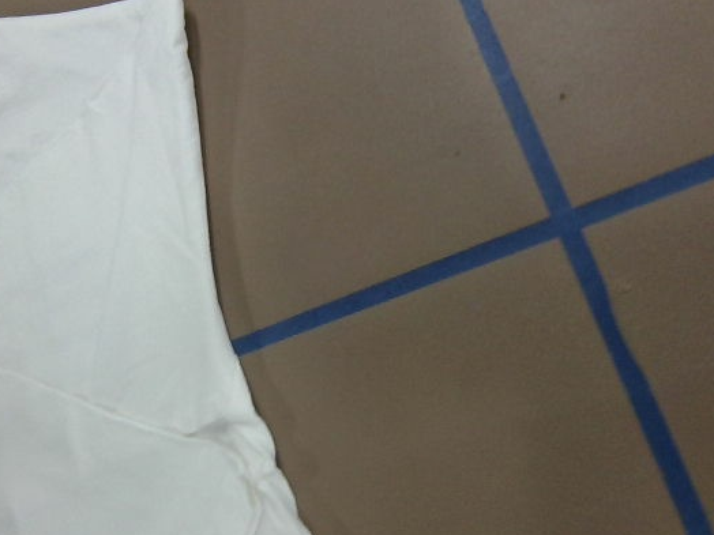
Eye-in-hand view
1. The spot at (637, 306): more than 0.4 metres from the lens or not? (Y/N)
N
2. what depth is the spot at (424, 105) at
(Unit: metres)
0.321 metres
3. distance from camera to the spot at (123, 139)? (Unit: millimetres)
380 millimetres
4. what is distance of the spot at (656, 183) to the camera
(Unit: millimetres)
281 millimetres
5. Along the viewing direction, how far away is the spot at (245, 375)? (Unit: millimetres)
336 millimetres
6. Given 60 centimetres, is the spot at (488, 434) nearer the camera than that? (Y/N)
Y
